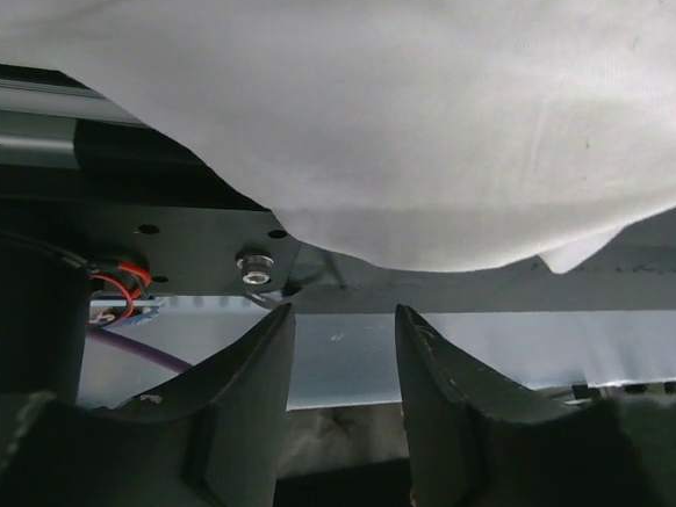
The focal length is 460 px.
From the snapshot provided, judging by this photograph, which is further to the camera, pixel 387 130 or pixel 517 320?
pixel 517 320

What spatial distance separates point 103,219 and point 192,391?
0.085 m

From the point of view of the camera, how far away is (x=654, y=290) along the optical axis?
278 millimetres

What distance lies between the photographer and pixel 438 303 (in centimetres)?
25.0

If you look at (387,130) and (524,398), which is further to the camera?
(387,130)

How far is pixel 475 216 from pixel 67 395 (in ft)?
0.424

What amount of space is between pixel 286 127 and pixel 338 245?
0.139 ft

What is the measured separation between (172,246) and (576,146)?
0.411 feet

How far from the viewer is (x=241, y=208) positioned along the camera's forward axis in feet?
0.461

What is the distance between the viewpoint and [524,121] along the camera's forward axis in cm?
10.1

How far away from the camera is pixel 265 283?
0.626 feet

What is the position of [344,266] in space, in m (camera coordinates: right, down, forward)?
(0.003, 0.005, 0.193)

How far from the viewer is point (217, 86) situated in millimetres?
99

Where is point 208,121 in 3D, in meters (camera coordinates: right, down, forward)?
(-0.030, -0.030, 0.106)

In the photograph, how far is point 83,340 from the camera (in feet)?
0.490

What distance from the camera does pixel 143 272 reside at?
16.7 centimetres

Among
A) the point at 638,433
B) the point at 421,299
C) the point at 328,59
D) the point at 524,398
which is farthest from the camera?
the point at 421,299

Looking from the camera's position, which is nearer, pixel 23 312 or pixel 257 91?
pixel 257 91

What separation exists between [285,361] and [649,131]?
10.3cm

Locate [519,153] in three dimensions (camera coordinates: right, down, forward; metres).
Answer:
(0.043, -0.024, 0.107)

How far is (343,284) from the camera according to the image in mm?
209

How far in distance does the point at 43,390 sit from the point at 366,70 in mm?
121

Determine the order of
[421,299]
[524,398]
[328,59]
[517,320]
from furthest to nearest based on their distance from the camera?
1. [517,320]
2. [421,299]
3. [328,59]
4. [524,398]
